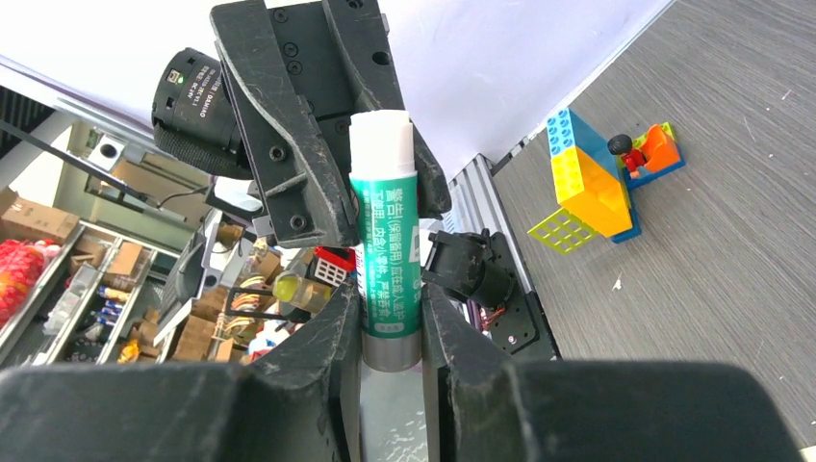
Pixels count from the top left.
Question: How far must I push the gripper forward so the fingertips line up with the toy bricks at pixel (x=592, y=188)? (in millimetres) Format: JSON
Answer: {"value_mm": 233}

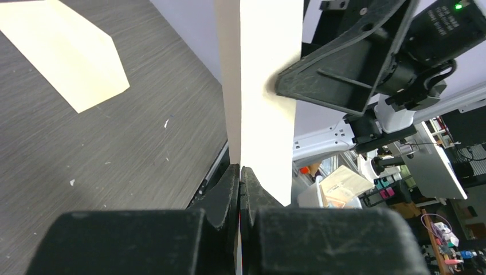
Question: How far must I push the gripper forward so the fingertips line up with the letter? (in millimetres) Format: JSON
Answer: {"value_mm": 60}

